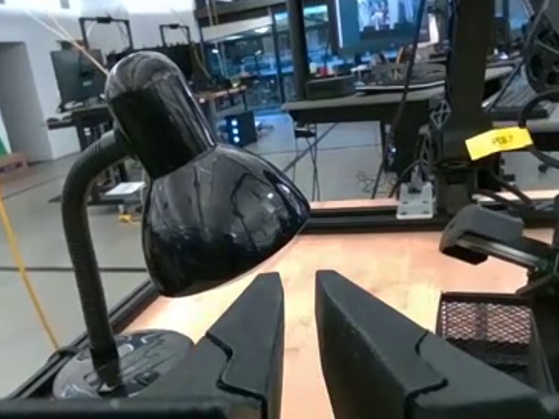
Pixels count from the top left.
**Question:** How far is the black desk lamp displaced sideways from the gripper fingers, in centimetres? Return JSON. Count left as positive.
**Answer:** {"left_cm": 2.3}

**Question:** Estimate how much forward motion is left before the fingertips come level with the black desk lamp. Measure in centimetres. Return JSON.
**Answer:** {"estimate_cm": 21.4}

